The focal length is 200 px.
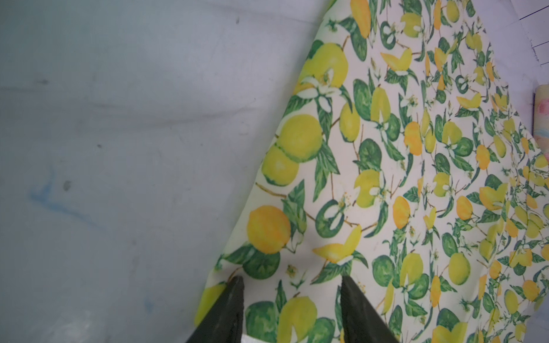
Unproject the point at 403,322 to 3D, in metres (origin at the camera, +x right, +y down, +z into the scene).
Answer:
(0.093, 0.102, 0.135)

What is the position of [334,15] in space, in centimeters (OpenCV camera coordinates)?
(3.3, -8.1, 10.8)

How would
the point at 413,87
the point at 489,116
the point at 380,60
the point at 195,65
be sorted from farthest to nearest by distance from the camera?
the point at 489,116 > the point at 413,87 > the point at 380,60 > the point at 195,65

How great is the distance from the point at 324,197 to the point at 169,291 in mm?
82

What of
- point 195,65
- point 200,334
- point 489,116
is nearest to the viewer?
point 200,334

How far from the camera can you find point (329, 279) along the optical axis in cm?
10.4

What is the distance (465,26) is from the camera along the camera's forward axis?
0.618 ft

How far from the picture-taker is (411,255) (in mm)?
143

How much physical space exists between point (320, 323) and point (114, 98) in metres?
0.132

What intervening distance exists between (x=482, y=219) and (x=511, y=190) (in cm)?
7.9

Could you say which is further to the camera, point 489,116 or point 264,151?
point 489,116

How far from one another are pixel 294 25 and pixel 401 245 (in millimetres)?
152

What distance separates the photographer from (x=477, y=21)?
0.199 meters

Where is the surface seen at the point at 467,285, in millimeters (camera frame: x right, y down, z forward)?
(180, 99, 171)

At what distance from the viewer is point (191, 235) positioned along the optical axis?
91mm

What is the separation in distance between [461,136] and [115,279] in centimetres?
27.5

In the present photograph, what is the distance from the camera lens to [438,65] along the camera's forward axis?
16.6 cm

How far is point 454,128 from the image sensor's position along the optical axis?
178 millimetres

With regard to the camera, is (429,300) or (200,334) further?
(429,300)

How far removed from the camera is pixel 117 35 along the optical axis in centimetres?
8.1

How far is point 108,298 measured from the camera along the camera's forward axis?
0.080 metres

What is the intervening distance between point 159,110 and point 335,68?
0.088 m

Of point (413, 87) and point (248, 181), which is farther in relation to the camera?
point (413, 87)
